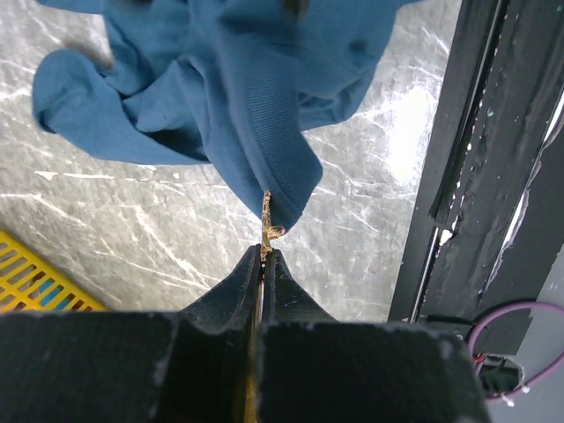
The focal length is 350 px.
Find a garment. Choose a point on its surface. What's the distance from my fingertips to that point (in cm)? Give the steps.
Where the fingertips would meet: pixel (267, 254), depth ≈ 14.9 cm
Garment: pixel (240, 85), depth ≈ 13.0 cm
Forward = object depth − fingertip depth = 13.0 − 14.9 = -1.9 cm
Right of the fingertips ≈ -0.9 cm
Down from the fingertips ≈ -6.6 cm
Distance = √(forward² + right² + down²) = √((-1.9)² + (-0.9)² + (-6.6)²) = 6.9 cm
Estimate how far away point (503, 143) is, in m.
0.310
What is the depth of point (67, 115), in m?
0.339
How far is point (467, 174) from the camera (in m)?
0.329
